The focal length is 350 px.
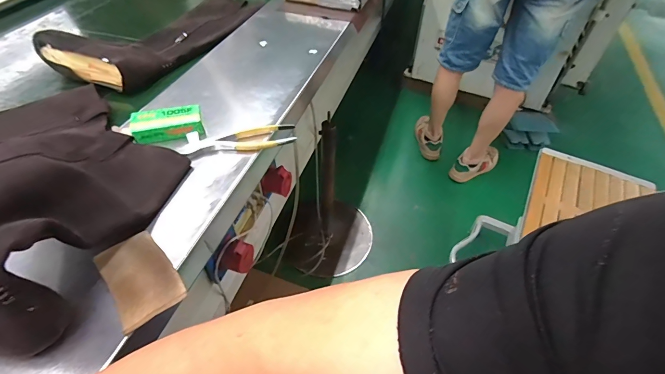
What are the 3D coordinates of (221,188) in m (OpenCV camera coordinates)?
(-0.160, 0.002, 0.500)

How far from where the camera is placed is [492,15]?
1.077 m

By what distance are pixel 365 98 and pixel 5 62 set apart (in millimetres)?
1623

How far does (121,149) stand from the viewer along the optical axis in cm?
53.0

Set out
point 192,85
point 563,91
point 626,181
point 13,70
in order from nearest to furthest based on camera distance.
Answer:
1. point 192,85
2. point 13,70
3. point 626,181
4. point 563,91

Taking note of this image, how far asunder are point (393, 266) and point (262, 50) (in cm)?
91.2

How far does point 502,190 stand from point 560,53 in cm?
70.4

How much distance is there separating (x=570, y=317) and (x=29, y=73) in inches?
41.47

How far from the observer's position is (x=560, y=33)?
1059 mm

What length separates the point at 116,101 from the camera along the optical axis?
71.2cm

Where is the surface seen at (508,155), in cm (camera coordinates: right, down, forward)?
(79.2, -13.9, 155.8)

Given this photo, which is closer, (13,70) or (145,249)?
(145,249)

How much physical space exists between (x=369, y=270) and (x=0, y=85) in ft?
3.597

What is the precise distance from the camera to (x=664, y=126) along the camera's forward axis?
1815 millimetres

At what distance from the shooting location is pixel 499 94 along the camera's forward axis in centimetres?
117.1

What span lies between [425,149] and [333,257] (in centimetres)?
68.2

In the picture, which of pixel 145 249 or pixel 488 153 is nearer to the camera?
pixel 145 249

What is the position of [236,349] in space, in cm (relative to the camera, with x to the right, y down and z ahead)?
(-5.5, 9.4, 20.0)

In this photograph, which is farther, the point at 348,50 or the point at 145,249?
the point at 348,50

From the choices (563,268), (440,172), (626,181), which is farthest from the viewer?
(440,172)

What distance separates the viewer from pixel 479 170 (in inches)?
57.93

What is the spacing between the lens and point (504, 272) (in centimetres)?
16.8

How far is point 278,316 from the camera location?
211 millimetres
